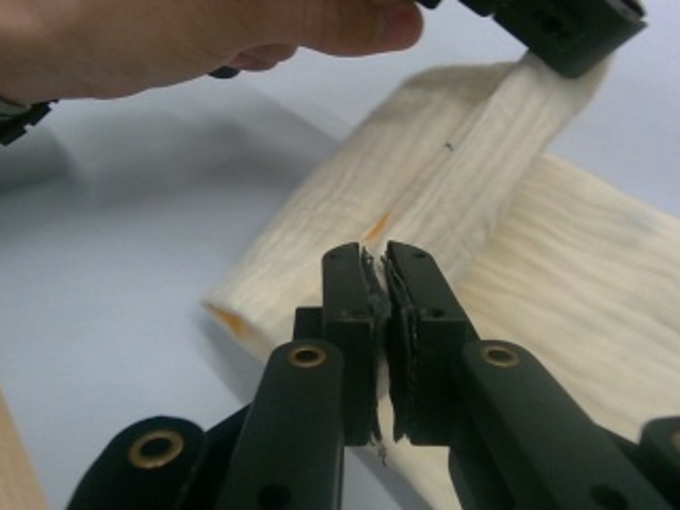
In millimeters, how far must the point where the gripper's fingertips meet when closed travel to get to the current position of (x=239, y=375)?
76

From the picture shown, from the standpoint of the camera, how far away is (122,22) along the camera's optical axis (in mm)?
142

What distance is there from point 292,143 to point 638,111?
17.6 cm

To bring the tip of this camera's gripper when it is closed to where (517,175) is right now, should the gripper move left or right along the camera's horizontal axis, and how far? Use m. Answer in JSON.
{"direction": "right", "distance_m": 0.044}

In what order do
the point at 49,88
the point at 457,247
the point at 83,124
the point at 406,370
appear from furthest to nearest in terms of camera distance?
the point at 83,124 > the point at 49,88 > the point at 457,247 > the point at 406,370

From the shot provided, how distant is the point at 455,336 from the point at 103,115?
0.822ft

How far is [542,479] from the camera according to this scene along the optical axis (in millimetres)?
48

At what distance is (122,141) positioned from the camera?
0.786 ft

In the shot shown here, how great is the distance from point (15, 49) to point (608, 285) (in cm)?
22.3

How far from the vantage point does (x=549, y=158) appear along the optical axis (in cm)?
21.5

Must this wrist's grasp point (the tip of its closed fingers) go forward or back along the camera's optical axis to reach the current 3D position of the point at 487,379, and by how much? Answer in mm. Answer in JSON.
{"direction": "back", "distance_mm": 49}

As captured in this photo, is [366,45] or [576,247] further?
[576,247]

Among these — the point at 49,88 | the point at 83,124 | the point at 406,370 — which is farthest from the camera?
the point at 83,124

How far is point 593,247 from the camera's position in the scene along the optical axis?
0.186 m

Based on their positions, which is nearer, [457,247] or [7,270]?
[457,247]

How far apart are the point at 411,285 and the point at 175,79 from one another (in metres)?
0.125

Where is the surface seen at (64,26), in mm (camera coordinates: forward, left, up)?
(143, 87, 72)

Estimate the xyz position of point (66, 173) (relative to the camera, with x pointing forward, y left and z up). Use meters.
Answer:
(0.227, 0.136, 0.041)

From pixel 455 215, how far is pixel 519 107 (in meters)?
0.038

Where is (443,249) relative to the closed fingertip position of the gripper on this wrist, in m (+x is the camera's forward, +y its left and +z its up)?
(0.011, -0.020, 0.008)

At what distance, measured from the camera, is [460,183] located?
13.0 centimetres

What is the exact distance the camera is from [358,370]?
0.076 metres

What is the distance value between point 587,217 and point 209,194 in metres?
0.166

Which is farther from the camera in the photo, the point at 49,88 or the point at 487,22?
the point at 487,22

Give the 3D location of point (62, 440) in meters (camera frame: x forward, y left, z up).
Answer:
(0.153, 0.093, -0.063)

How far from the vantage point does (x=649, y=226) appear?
0.626 feet

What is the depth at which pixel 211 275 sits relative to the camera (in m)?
0.188
